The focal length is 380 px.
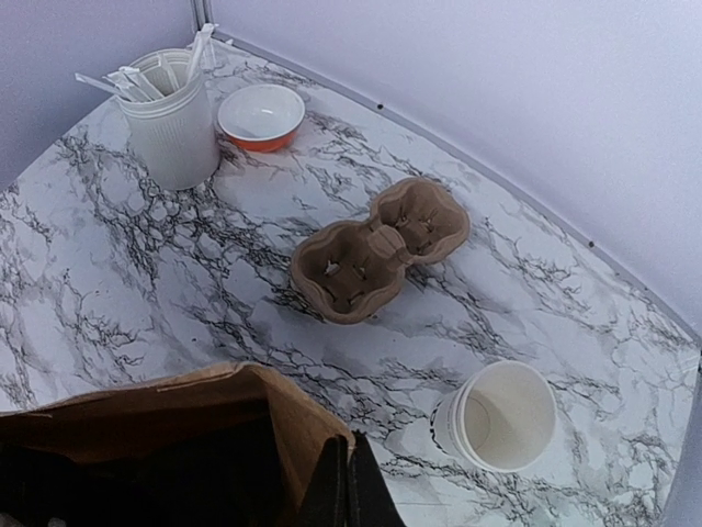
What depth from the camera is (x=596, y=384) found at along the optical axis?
39.6cm

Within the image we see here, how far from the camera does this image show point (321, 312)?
365 millimetres

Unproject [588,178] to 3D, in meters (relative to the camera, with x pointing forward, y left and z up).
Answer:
(0.450, -0.349, 0.116)

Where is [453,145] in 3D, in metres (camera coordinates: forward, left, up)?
(0.560, -0.175, 0.180)

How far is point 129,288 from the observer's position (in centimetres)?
40.1

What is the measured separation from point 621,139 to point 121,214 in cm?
66.3

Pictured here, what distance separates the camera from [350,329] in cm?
40.6

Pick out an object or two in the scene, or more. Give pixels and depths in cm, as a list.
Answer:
- bench (133,286): 40.3 cm

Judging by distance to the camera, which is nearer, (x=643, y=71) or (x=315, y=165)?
(x=643, y=71)

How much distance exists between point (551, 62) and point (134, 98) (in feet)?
1.562

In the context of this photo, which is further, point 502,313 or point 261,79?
point 261,79

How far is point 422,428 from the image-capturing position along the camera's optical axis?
1.190 feet

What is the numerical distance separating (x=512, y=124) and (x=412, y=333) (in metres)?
0.324

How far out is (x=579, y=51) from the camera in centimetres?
33.7

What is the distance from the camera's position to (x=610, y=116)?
367 millimetres

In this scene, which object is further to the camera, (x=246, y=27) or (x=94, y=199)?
(x=246, y=27)

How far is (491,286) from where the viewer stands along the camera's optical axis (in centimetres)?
44.7

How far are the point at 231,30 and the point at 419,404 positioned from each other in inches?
29.60
